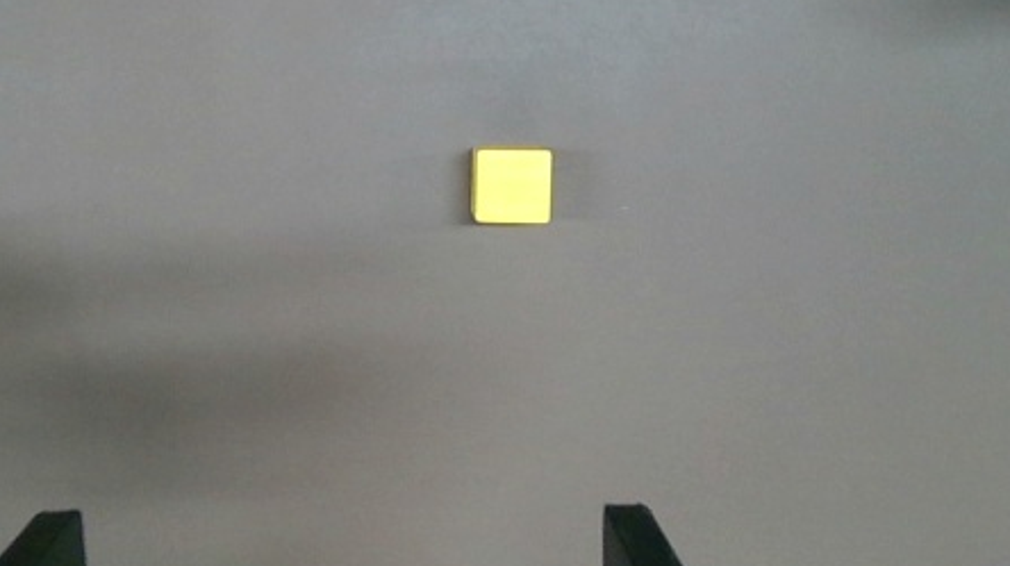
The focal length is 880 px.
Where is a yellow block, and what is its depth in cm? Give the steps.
Pixel: (512, 176)
Edges: (474, 186), (551, 186)
Size in pixels = 551 - 474 = 77 px
Actual size ≈ 5.3 cm
Depth = focal length · actual size / size in pixels = 880 · 5.3 / 77 = 60.6 cm
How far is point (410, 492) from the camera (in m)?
0.668
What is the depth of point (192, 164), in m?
0.644
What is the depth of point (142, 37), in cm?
63.4
